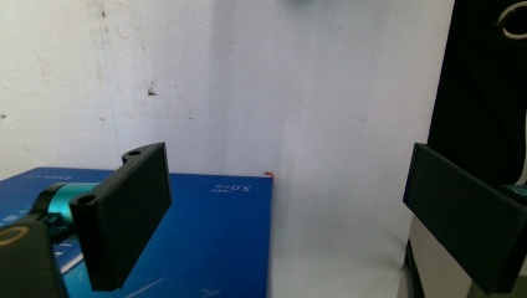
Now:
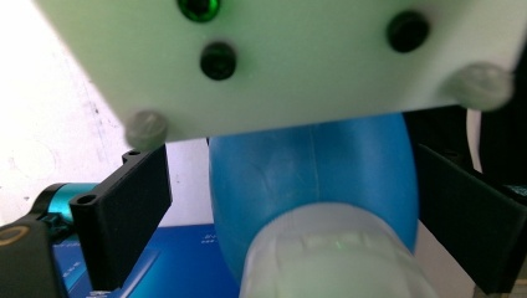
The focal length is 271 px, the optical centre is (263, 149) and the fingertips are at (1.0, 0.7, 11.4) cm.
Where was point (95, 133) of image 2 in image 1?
[97, 43]
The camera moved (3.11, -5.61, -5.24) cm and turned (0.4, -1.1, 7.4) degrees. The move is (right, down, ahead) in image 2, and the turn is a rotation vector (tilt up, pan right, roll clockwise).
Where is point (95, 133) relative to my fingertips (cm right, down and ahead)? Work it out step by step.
Match in image 1: (97, 43)
Lens distortion: small
With the camera's turn undone = (97, 43) rotated by (-0.4, 1.1, -7.4) degrees = (93, 68)
Shift in y = 68 - 133 = -65 px
Pixels from centre = 68 - 149 = -81 px
Depth = (focal length * move down - pixels from centre * move ahead) / shift = (271 * (-5.61) - (-81) * (-5.24)) / (-65) = (-1520.31 - 424.44) / (-65) = -1944.75 / (-65) = 29.9 cm
Right of the camera: about -18.8 cm
Down from the camera: about -1.8 cm
Offset = (right, down, depth) - fingertips = (-18.8, -1.8, 29.9) - (1.0, 0.7, 11.4) = (-19.8, -2.5, 18.5) cm
Between the fingers? no
